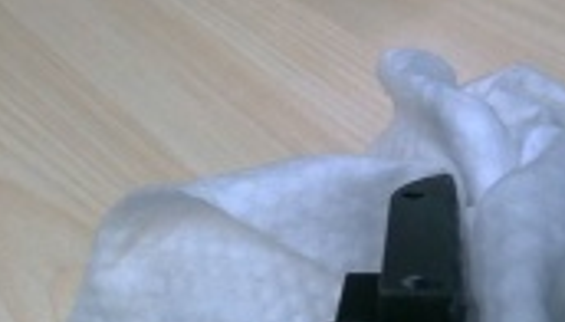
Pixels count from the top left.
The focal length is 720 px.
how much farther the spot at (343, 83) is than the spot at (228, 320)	8 centimetres.
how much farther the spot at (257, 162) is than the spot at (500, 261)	9 centimetres.
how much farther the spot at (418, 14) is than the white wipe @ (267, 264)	9 centimetres.
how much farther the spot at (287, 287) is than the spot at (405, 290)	3 centimetres.
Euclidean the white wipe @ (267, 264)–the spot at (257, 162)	7 centimetres.
